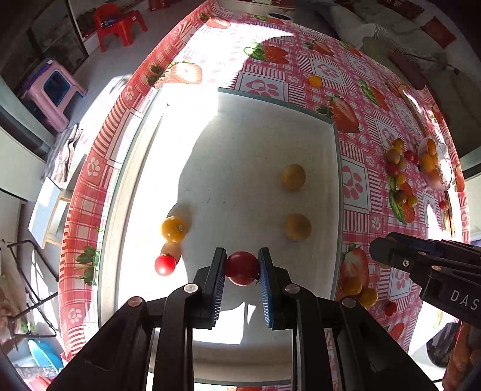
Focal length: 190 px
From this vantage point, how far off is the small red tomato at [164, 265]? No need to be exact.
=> roughly 140 mm
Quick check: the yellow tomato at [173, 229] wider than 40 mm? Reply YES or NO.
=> NO
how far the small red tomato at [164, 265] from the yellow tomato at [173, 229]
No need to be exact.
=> roughly 32 mm
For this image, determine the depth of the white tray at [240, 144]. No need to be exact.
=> roughly 196 mm
